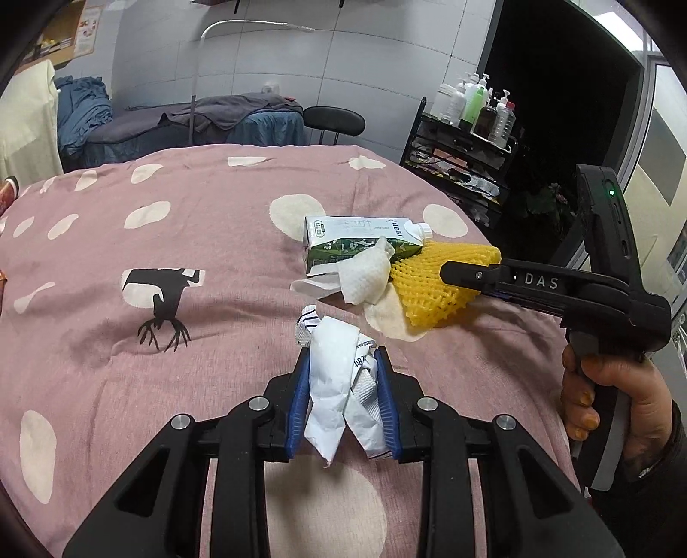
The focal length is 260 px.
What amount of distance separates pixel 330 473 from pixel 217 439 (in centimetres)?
6.2

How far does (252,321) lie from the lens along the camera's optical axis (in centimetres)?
16.0

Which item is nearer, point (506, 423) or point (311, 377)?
point (506, 423)

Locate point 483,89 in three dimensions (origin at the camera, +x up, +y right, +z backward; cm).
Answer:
(73.3, 51.4, -66.6)

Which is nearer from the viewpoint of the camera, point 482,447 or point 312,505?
point 482,447

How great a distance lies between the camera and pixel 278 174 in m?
0.336

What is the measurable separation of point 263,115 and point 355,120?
18.80 inches

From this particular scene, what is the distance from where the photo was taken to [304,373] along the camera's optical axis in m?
0.098

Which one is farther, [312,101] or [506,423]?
[312,101]

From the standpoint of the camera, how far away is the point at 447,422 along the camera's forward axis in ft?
0.217

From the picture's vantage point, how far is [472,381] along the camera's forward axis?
146 mm

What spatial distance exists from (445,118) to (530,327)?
79.5cm

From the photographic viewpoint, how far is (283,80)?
1087 millimetres

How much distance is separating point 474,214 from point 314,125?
887 mm

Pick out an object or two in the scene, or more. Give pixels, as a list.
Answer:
- pink spotted bench (107, 266)

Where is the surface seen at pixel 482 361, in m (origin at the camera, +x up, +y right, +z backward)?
(-0.051, 0.096, -0.161)

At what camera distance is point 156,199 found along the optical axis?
10.92 inches

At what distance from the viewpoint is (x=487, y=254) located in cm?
19.6
